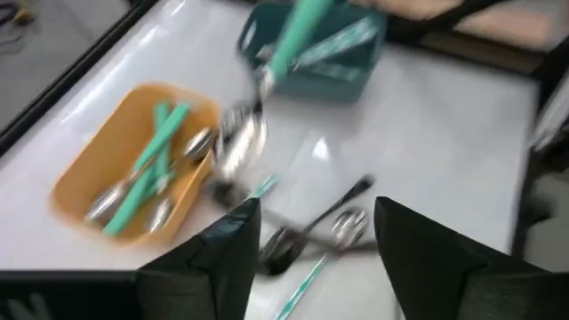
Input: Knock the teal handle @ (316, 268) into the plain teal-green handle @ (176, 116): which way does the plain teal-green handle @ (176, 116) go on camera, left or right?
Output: Left
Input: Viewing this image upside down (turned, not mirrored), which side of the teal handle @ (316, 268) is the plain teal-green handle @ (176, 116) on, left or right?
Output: Right
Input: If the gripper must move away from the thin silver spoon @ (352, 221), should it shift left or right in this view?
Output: Left
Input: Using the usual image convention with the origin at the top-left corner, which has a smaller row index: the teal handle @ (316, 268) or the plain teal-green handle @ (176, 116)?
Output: The plain teal-green handle
